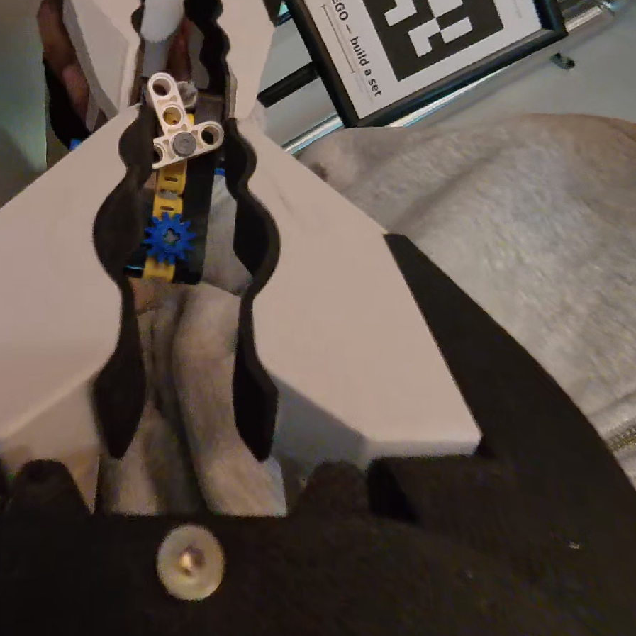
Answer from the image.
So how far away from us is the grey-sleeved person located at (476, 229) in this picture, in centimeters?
29.6 cm.
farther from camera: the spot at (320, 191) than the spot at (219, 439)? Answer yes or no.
No.
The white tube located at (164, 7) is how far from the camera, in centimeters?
20.6 cm.
